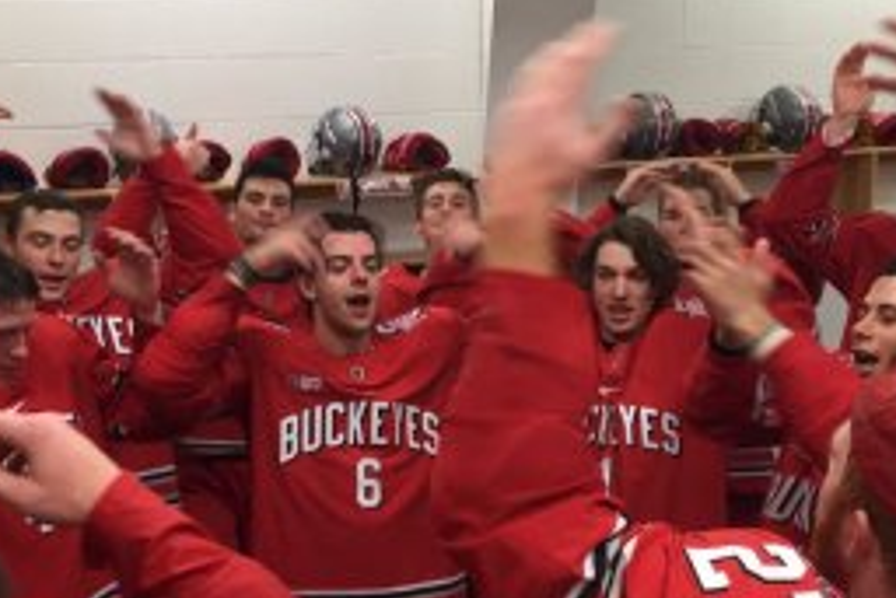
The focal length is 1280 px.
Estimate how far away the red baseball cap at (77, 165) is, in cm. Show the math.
Edge pixels: (44, 172), (111, 170)
Actual size ≈ 27.4 cm
Size in pixels = sqrt((111 - 44)^2 + (172 - 170)^2) = 67 px
Distance = focal length * actual size / size in pixels = 1280 * 27.4 / 67 = 523.5 cm
